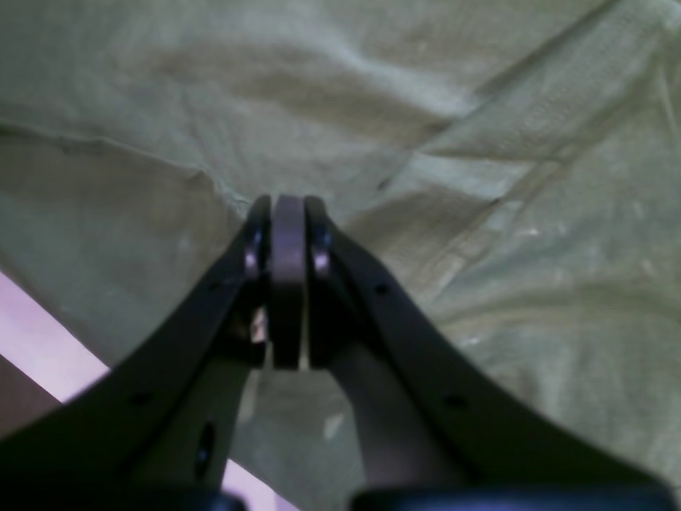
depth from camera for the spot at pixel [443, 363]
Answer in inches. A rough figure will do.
3 in.
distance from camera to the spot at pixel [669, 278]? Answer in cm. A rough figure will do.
16 cm.
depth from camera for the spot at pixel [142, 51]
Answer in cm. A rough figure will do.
20 cm.
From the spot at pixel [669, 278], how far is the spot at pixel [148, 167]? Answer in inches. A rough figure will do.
9 in.
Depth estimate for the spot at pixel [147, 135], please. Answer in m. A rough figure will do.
0.20 m.
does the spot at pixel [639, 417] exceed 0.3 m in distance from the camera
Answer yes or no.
No.
